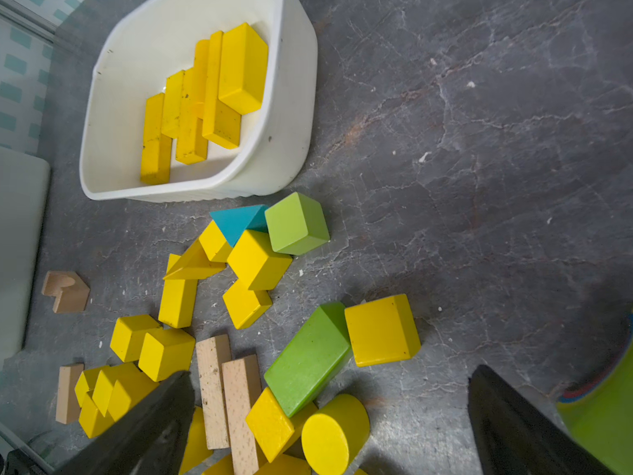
**Question:** What width must the gripper clear to close on the short cylinder at (334,436) in meters?
**Answer:** 0.032

**Question:** how far away is the green bar at (308,358) from the camera in this shot
Use meters.
**Answer:** 0.164

**Question:** Depth of the short cylinder at (334,436) from the viewer in meters?
**Answer:** 0.150

